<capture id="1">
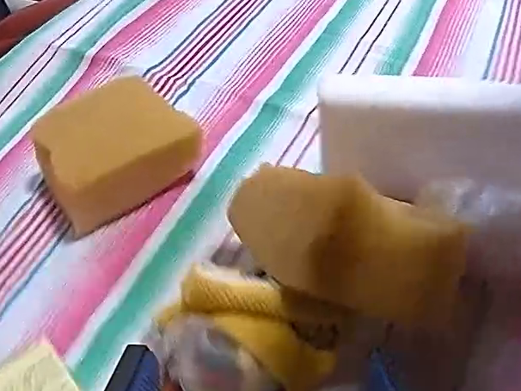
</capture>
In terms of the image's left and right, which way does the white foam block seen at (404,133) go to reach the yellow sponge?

left

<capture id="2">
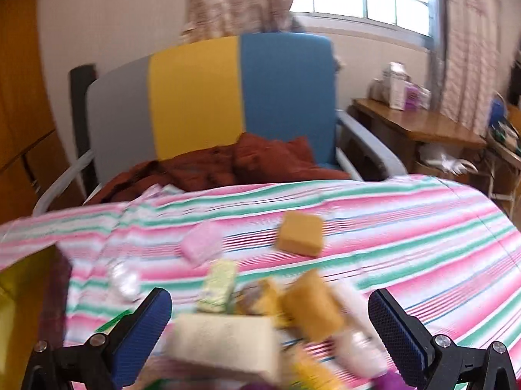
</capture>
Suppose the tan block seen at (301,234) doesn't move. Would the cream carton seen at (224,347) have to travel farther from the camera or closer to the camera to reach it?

farther

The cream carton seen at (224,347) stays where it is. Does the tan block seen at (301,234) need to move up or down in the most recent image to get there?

down

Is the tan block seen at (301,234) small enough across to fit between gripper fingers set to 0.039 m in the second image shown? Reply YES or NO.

NO

